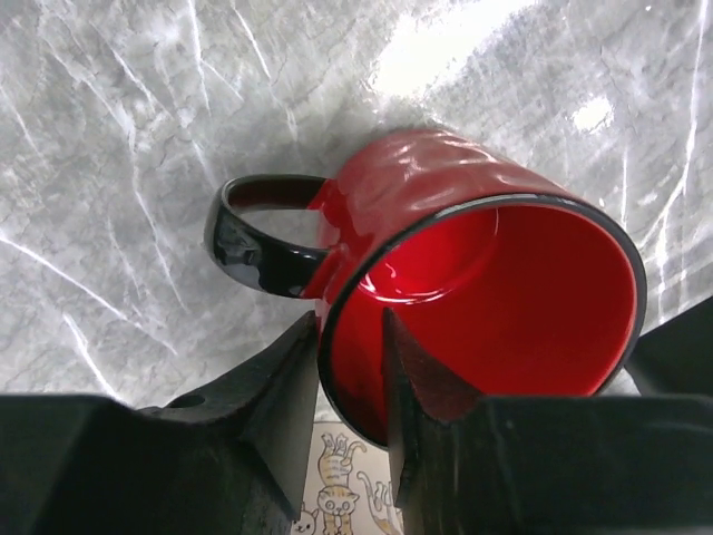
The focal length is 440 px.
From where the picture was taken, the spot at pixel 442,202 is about 0.095 m away.
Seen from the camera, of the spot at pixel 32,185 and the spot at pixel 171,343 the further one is the spot at pixel 171,343.
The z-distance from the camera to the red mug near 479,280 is 0.179 m.
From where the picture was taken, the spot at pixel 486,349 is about 0.160 m away.
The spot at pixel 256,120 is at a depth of 0.161 m.
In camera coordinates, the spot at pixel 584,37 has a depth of 0.163 m.
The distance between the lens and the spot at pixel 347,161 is 0.172 m.
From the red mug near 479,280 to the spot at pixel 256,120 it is 0.107 m.
